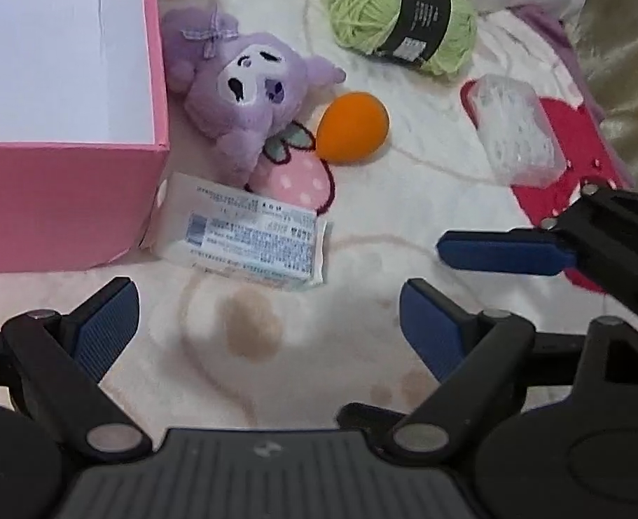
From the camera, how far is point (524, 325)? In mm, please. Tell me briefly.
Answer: 101 millimetres.
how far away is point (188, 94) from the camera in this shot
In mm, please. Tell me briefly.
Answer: About 275 millimetres.
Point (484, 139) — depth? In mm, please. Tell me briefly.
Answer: Its depth is about 389 millimetres.
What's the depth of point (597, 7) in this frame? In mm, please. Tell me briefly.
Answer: It's roughly 739 millimetres from the lens.
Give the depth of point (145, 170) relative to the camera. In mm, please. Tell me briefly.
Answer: Looks like 159 millimetres.
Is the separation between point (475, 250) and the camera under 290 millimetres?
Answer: yes
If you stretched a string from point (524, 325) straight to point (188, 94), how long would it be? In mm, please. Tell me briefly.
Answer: Close to 233 millimetres.
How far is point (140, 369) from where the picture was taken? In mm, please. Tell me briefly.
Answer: Looks like 225 millimetres.
